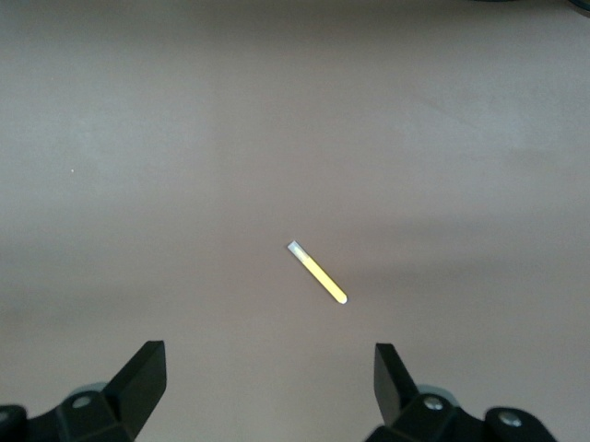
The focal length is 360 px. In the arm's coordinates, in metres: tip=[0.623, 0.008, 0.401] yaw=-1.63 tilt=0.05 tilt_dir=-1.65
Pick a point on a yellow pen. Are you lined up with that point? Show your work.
Yellow pen: pixel (318, 274)
Spot straight below the gripper: (275, 230)
Error right in the image ≈ 0.068 m
Error up in the image ≈ -0.073 m
Image right, in the arm's axes = (cos(yaw), sin(yaw)) = (cos(-1.63), sin(-1.63)) = (-0.059, -0.998)
Image up, in the arm's axes = (-sin(yaw), cos(yaw)) = (0.998, -0.059)
Move = error right × image right + error up × image up = 0.068 × (-0.059, -0.998) + (-0.073) × (0.998, -0.059) = (-0.077, -0.064) m
Target = tip + move = (0.623, 0.008) + (-0.077, -0.064) = (0.546, -0.056) m
Distance to move = √((-0.077)² + (-0.064)²) = 0.100 m
Lined up (within 0.02 m)? 0.100 ≥ 0.02, so no
